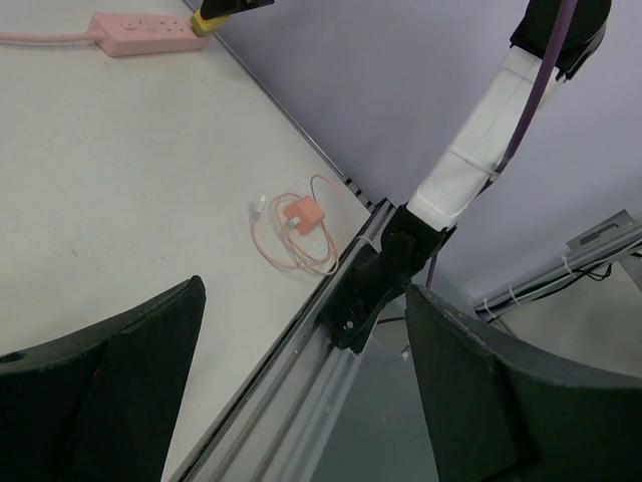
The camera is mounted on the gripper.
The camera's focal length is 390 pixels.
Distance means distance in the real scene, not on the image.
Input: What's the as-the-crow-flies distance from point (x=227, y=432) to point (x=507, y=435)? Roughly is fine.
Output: ~30 centimetres
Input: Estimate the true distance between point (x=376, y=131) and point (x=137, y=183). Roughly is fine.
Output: ~47 centimetres
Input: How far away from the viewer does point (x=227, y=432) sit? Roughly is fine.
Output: ~32 centimetres
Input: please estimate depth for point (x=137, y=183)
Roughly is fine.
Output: ~40 centimetres
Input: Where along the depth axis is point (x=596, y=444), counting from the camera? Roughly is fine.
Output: ~5 centimetres
